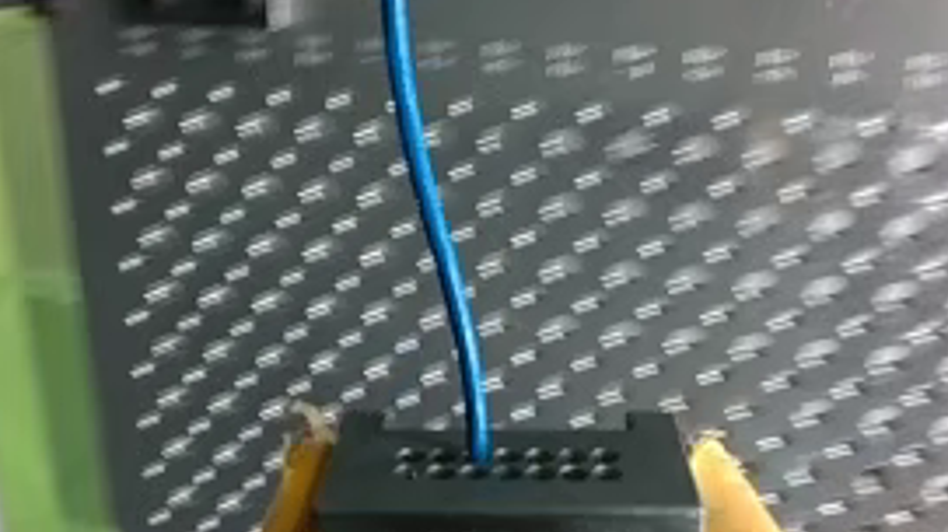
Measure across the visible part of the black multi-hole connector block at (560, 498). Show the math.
Actual size ≈ 4.1 cm
Endpoints: (316, 498), (697, 498)
Apparent size = 697 - 316 = 381 px
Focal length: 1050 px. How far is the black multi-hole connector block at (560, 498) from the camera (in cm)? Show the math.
Depth = focal length · actual size / apparent size = 1050 · 4.1 / 381 = 11.3 cm
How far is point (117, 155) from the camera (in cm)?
35.5
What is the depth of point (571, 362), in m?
0.340
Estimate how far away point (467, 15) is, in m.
0.313
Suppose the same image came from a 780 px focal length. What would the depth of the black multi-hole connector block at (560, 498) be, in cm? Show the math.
Depth = focal length · actual size / apparent size = 780 · 4.1 / 381 = 8.4 cm
